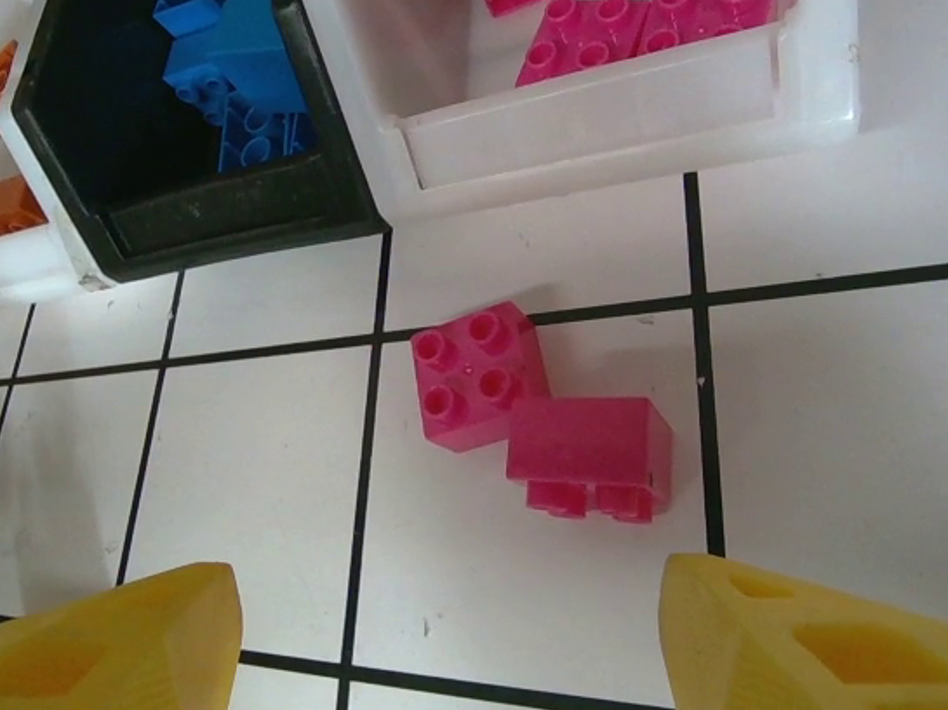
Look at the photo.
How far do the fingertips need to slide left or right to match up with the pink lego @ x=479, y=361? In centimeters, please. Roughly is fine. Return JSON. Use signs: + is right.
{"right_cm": 1}
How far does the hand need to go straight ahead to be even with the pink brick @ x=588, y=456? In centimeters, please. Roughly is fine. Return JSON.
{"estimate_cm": 6}
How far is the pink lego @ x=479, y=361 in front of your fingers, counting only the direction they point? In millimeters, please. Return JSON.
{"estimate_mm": 93}
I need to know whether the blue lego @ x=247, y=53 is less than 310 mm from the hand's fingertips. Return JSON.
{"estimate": true}
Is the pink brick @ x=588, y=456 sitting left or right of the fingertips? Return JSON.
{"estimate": "right"}
